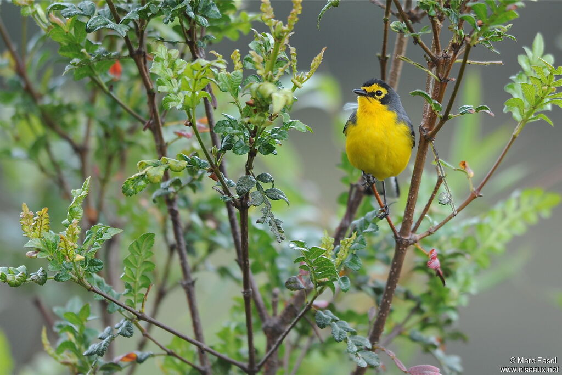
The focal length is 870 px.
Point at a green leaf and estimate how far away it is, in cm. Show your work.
Position in the image: (138, 268)
Opposite edges: (131, 307), (144, 233)
Span in pixels = √((144 - 131)² + (307 - 233)²) = 75 px
Actual span ≈ 5.0 cm
Depth = focal length × actual span / span in pixels = 870 × 5.0 / 75 = 58.0 cm
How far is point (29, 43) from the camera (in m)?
0.78
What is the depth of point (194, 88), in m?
0.50
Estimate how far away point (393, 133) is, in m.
0.75
